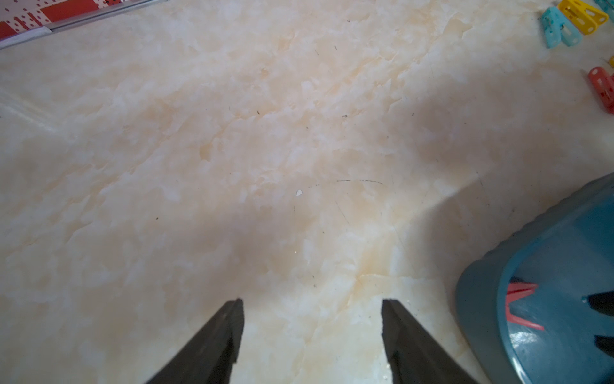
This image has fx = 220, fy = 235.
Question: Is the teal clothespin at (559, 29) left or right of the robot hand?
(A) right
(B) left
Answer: (A) right

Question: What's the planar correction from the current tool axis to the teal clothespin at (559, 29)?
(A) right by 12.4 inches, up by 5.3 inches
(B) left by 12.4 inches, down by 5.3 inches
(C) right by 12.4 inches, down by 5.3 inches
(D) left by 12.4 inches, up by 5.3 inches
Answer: (A) right by 12.4 inches, up by 5.3 inches

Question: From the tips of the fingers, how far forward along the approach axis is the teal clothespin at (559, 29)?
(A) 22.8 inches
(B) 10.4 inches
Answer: (B) 10.4 inches

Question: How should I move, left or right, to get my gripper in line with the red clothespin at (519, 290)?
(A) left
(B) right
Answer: (B) right

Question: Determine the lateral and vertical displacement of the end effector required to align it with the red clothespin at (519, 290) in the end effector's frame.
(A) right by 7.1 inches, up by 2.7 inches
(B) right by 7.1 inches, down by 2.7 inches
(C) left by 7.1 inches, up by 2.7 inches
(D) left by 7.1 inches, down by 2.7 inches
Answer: (B) right by 7.1 inches, down by 2.7 inches

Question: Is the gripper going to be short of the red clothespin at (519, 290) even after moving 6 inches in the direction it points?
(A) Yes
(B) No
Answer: (B) No

